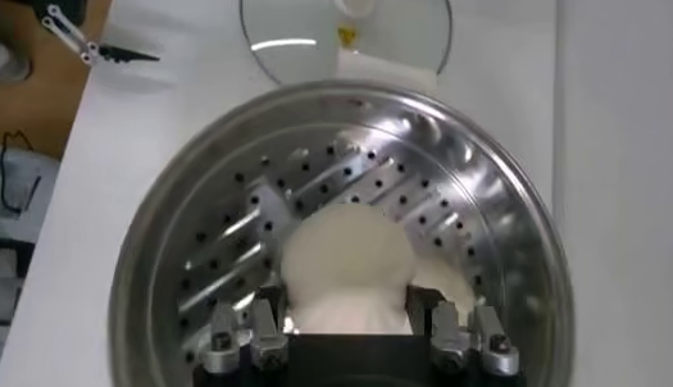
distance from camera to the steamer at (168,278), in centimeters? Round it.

30 centimeters

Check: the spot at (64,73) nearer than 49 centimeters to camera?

no

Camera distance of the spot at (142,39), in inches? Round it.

20 inches

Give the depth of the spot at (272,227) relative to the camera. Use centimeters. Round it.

33 centimeters

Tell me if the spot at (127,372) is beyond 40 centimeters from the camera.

no

